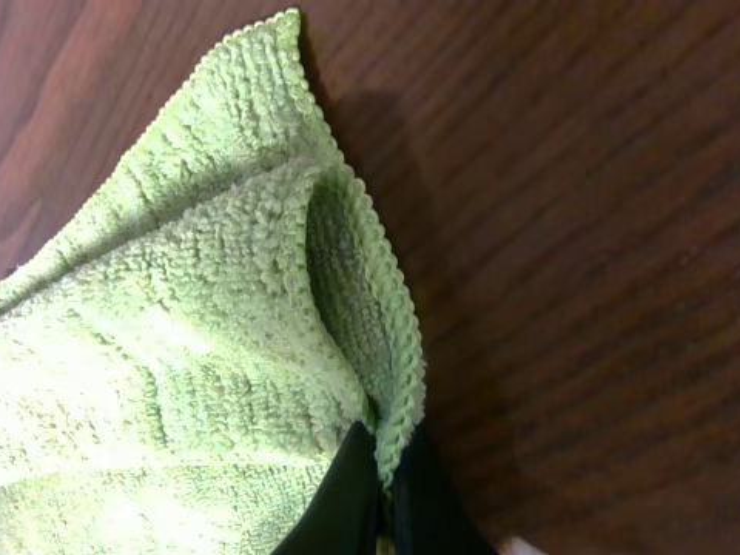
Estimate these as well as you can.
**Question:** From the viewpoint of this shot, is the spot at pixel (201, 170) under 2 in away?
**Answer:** no

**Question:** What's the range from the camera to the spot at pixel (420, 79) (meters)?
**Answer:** Approximately 0.083 m.

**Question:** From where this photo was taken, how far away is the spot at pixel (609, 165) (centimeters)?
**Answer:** The camera is 7.1 cm from the spot at pixel (609, 165).

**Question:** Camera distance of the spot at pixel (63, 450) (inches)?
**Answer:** 6.3 in or so.

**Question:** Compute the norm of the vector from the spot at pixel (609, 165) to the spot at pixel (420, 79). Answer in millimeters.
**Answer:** Somewhere around 34 mm.

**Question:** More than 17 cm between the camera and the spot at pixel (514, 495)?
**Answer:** no

